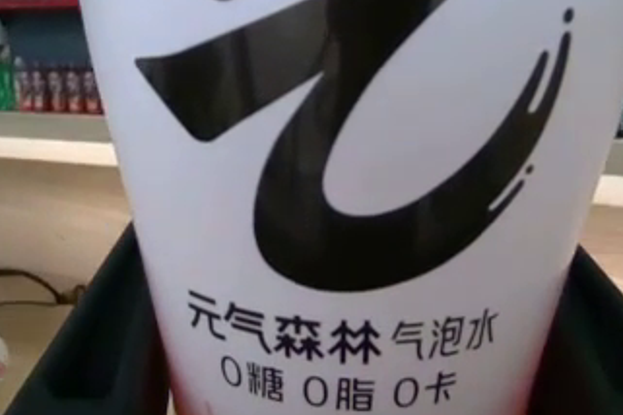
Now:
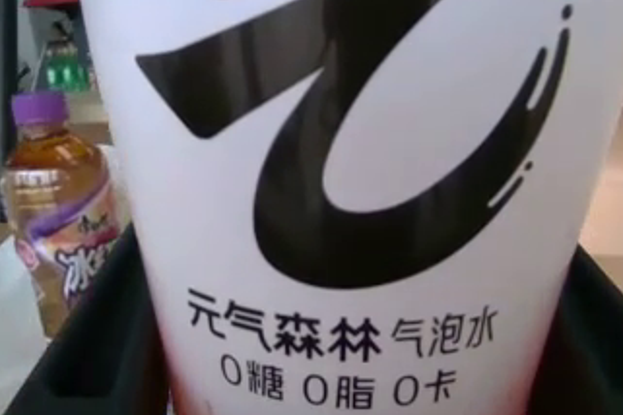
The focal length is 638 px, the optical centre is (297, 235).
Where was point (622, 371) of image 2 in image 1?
on the gripper
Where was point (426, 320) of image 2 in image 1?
moved
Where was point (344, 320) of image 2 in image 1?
moved
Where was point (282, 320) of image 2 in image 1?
moved
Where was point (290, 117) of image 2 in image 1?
moved
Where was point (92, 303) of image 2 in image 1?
on the gripper
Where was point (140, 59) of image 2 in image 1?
on the gripper
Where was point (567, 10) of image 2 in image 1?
on the gripper
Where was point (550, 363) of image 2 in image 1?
on the gripper
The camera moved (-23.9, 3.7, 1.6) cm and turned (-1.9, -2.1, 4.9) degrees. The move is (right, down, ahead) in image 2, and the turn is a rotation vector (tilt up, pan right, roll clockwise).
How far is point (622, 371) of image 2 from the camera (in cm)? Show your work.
Match in image 1: it moves with the camera, so can't triangulate
Estimated depth: about 8.5 cm
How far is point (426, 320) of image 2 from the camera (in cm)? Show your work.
Match in image 1: it moved, so can't triangulate
Estimated depth: about 7.3 cm
